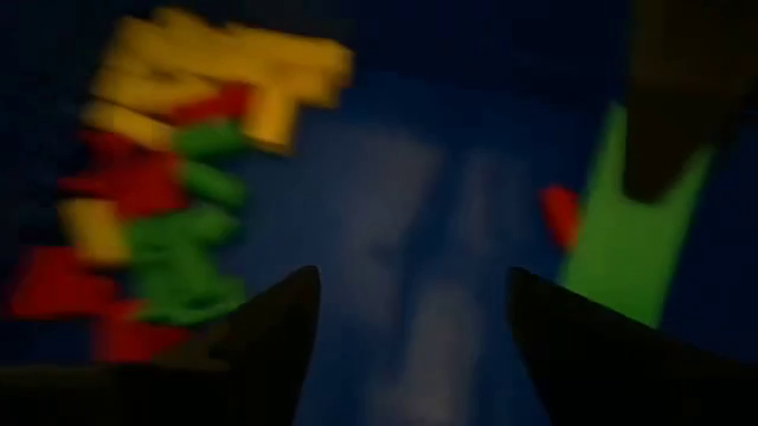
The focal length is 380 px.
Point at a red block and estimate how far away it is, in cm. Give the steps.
Location: (59, 290)
Edges: (63, 247), (63, 315)
Size in the image = 315 − 247 = 68 px
Actual size ≈ 6.0 cm
Depth = focal length × actual size ÷ size in the image = 380 × 6.0 ÷ 68 = 33.5 cm
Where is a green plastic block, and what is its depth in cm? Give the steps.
Location: (209, 140)
Edges: (174, 145), (244, 135)
Size in the image = √((244 − 174)² + (145 − 135)²) = 71 px
Actual size ≈ 6.7 cm
Depth = focal length × actual size ÷ size in the image = 380 × 6.7 ÷ 71 = 35.9 cm
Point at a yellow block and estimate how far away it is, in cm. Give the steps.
Location: (88, 214)
Edges: (84, 199), (106, 266)
Size in the image = √((106 − 84)² + (266 − 199)²) = 71 px
Actual size ≈ 6.7 cm
Depth = focal length × actual size ÷ size in the image = 380 × 6.7 ÷ 71 = 35.9 cm
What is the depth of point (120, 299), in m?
0.355
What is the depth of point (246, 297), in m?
0.368
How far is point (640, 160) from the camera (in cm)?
13.0
